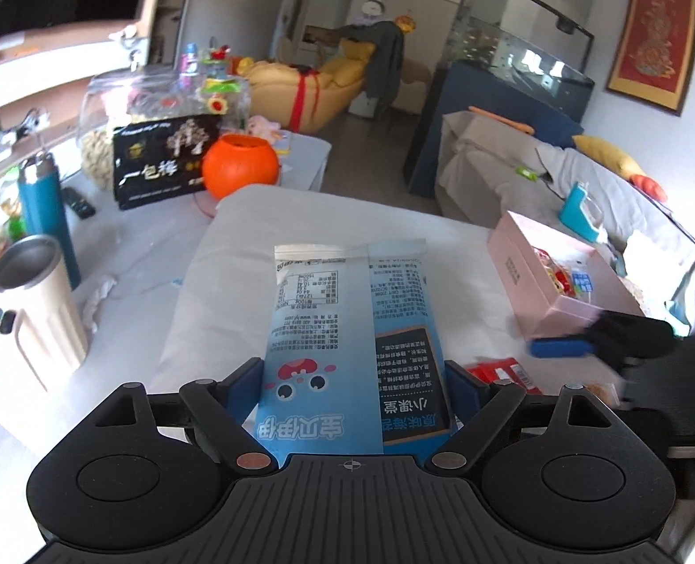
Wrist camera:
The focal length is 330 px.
the surface at <503, 290> camera depth:
15.2 in
the surface at <152, 322> depth (from camera):
14.1 in
the surface at <285, 377> depth (from camera):
5.2 in
farther from lens, the surface at <188, 353> or the surface at <294, 74>:
the surface at <294, 74>
straight-line distance the surface at <285, 377> to the surface at <533, 323>:
11.2 in
the surface at <533, 323> observed depth:
12.2 in
3D dist the surface at <503, 290> to the surface at <579, 231>:
34.0 in
the surface at <579, 231> z-depth:
37.4 in
